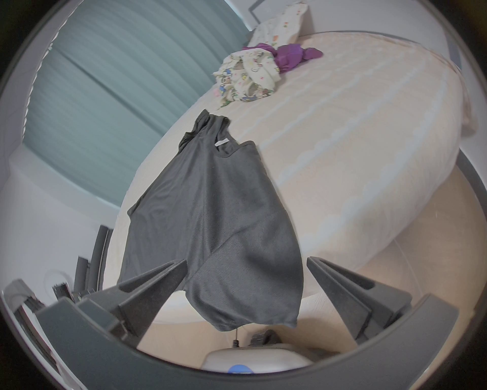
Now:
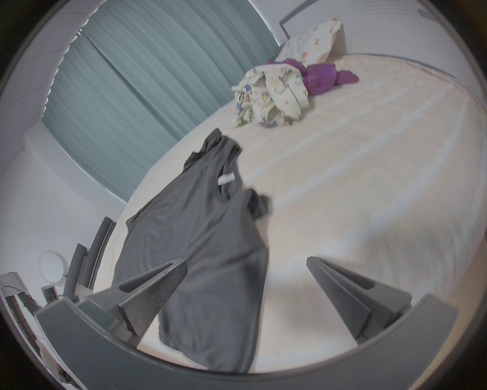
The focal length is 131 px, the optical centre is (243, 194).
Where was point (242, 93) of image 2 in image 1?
[223, 76]
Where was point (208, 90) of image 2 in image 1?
[186, 82]
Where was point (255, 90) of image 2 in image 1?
[234, 72]
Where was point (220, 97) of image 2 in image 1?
[198, 87]
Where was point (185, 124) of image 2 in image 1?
[168, 118]
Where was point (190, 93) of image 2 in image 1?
[168, 87]
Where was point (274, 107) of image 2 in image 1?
[252, 83]
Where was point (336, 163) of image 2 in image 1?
[303, 111]
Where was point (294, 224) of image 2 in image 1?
[278, 150]
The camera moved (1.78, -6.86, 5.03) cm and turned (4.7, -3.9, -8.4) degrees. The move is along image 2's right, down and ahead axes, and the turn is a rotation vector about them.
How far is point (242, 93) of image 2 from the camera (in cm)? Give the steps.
In image 1: (223, 76)
Lens distortion: too large to triangulate
Estimated depth: about 32.3 cm
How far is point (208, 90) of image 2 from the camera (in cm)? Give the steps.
In image 1: (186, 82)
Lens distortion: too large to triangulate
Estimated depth: about 118.6 cm
